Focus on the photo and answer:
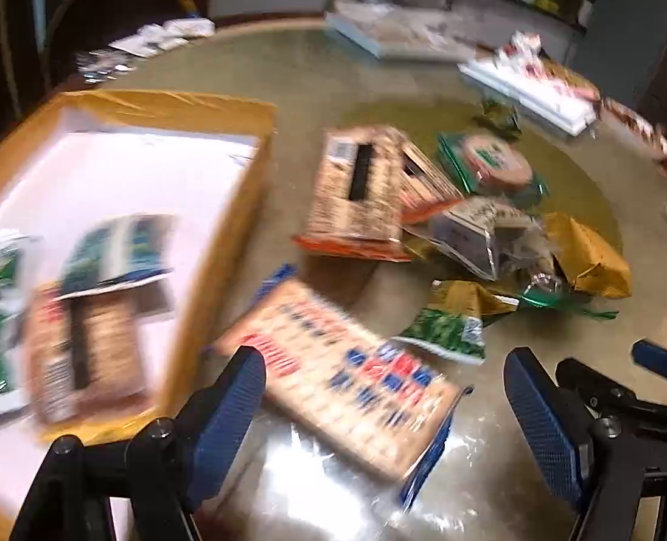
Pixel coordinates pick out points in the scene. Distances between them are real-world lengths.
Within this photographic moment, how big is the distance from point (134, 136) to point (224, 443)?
0.961 ft

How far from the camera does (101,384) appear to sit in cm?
14.4

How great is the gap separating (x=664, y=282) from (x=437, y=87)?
0.42m

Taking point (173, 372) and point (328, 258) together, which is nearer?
point (173, 372)

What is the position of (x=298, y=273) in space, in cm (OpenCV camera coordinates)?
(-2.5, 0.2, 26.7)

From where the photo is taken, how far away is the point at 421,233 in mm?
238

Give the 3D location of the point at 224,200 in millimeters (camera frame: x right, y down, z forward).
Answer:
(-76, -47, 250)

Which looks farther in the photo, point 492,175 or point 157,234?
point 492,175

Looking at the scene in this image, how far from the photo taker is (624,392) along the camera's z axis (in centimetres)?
13.0

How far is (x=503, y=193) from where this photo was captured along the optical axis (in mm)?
305

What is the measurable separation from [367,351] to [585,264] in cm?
15.6

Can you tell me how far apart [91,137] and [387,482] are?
359 millimetres

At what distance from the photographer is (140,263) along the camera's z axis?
20.5 centimetres

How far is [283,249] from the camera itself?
10.98 inches

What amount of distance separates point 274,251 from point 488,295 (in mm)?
157

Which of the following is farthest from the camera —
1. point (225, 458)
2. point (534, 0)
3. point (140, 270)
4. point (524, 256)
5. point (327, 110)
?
point (534, 0)

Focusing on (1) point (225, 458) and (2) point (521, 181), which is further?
(2) point (521, 181)

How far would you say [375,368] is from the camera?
6.59 inches

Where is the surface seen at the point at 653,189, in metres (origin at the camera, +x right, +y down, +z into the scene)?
(0.539, -0.133, 0.456)

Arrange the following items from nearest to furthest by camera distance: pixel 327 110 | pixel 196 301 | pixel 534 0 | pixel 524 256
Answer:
pixel 196 301 → pixel 524 256 → pixel 327 110 → pixel 534 0

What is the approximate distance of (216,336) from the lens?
0.738 feet

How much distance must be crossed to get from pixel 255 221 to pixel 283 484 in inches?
7.67

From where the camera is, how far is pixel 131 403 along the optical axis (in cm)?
14.7
